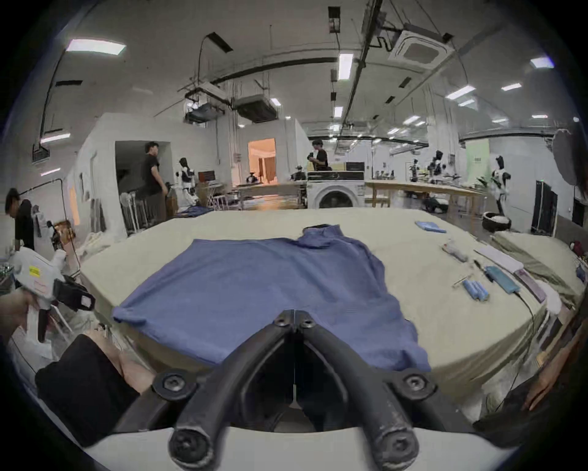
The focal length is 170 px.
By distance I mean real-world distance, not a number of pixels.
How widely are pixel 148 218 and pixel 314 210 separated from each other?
16.290ft

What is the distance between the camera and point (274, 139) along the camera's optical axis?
5.91 meters

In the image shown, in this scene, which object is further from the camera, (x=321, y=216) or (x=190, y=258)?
(x=321, y=216)

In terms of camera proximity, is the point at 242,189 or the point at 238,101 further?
the point at 238,101

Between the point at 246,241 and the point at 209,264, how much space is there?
184mm

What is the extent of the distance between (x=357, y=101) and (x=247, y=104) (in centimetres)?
594.7

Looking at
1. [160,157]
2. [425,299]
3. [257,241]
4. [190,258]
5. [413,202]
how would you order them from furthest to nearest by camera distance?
[413,202] > [160,157] > [257,241] > [190,258] > [425,299]

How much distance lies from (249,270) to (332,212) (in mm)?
796

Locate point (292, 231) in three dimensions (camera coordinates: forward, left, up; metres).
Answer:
(0.752, 0.008, 0.020)

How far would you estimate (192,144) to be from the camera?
462.9cm

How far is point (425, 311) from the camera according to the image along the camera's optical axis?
24.9cm

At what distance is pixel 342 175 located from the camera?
1.58 m

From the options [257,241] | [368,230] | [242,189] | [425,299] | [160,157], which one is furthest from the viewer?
[160,157]

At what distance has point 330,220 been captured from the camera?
90.3 cm

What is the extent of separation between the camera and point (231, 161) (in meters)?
5.75

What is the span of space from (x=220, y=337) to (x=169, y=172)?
564.2cm

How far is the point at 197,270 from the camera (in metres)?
0.43

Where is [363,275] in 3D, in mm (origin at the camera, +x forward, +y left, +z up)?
(363, -155, -90)

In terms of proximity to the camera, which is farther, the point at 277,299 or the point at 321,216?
the point at 321,216

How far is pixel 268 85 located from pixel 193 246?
827.7cm

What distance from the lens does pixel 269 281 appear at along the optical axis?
1.266 ft

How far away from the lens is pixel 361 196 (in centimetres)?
161.6

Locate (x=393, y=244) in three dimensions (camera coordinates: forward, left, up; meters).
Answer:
(0.547, -0.351, -0.031)
